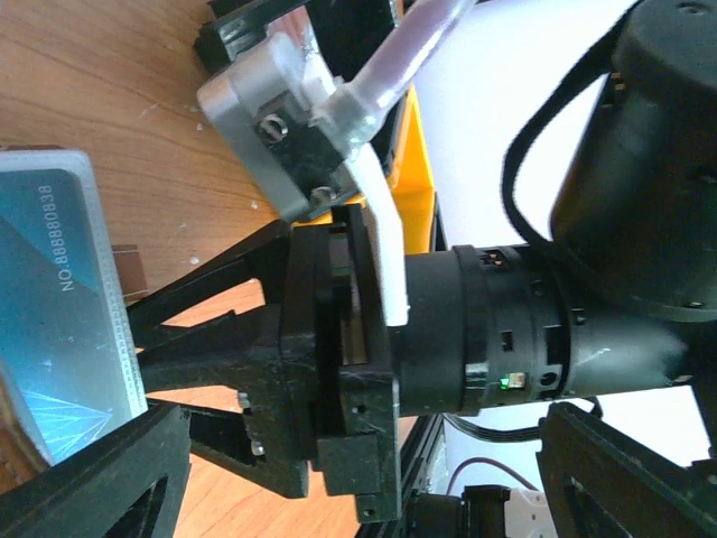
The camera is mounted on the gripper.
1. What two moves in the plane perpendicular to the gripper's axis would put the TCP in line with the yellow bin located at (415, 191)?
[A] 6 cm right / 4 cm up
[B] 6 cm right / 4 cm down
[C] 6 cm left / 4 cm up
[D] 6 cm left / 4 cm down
[B]
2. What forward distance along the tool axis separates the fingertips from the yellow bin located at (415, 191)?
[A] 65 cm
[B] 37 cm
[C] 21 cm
[B]
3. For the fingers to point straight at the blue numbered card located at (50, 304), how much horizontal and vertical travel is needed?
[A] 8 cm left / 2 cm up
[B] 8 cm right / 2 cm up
[A]
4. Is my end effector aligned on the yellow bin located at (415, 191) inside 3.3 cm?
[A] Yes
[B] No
[B]
